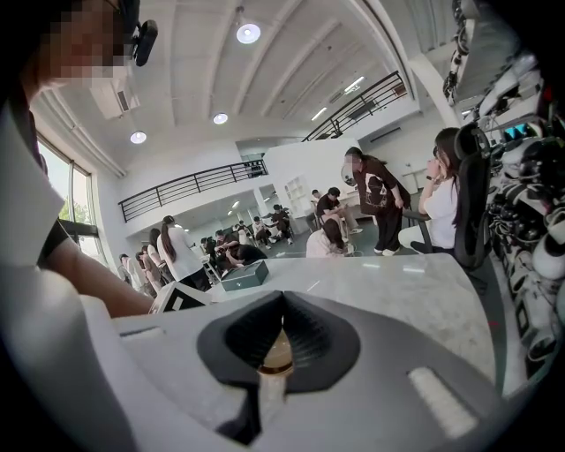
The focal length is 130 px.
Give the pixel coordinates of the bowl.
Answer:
(275, 351)

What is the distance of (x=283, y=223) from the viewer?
4109 millimetres

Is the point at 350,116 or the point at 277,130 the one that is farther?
the point at 277,130

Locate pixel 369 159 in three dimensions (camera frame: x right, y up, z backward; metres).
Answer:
(0.993, 0.757, -1.283)

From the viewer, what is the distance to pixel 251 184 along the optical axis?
17.970ft

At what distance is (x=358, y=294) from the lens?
34.8 centimetres

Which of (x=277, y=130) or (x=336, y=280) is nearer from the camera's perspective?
(x=336, y=280)

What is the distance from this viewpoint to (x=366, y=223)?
2.984 m

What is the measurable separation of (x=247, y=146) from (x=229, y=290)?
751.5cm

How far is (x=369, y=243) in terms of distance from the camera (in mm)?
2073

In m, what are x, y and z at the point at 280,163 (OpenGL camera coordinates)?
(-0.115, 2.429, -4.989)

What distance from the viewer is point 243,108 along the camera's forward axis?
5049 millimetres

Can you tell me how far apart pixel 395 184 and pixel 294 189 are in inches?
149.30

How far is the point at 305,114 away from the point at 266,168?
4530 millimetres

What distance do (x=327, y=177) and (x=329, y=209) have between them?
56.42 inches

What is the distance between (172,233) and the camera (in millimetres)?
1468

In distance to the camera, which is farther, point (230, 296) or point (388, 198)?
point (388, 198)

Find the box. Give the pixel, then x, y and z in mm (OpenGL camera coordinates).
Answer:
(244, 275), at (-200, -267, -657)

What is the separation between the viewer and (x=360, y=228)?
9.331ft
